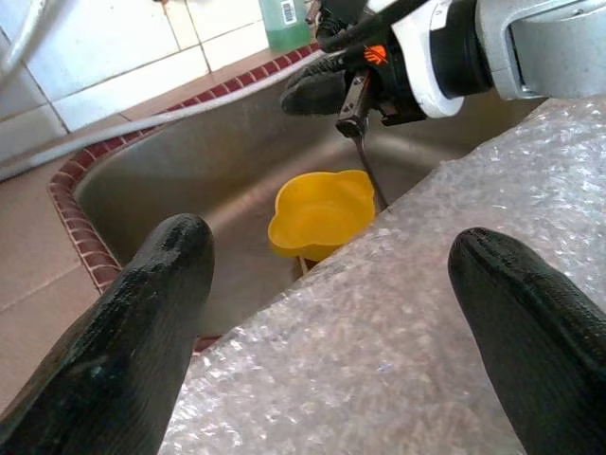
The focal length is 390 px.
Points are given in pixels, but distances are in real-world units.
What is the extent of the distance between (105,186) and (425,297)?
348mm

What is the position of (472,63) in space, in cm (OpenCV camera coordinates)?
(8.1, -8.0, 18.6)

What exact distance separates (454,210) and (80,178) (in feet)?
1.12

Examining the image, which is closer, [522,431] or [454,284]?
[522,431]

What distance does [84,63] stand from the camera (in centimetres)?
41.9

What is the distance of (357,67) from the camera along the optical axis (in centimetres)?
21.6

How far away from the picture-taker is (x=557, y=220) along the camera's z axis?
141mm

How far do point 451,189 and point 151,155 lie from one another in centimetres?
34.3

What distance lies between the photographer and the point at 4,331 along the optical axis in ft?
0.67

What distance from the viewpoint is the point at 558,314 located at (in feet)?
0.21

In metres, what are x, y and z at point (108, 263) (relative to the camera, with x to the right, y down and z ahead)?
(-0.124, 0.024, 0.239)

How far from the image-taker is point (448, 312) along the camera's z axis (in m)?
0.12

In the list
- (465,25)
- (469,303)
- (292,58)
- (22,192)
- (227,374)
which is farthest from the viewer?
(292,58)

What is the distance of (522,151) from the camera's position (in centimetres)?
17.1

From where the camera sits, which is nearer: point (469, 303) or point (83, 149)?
point (469, 303)

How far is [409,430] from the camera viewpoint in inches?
3.96

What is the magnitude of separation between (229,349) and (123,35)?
43.8 cm

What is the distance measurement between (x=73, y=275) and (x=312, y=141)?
0.38 metres

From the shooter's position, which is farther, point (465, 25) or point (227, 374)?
point (465, 25)

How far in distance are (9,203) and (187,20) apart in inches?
11.75

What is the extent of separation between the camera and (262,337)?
130mm

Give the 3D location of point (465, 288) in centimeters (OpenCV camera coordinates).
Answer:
(4.0, 1.6, 9.6)

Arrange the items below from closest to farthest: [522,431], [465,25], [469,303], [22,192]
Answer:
[522,431] < [469,303] < [465,25] < [22,192]
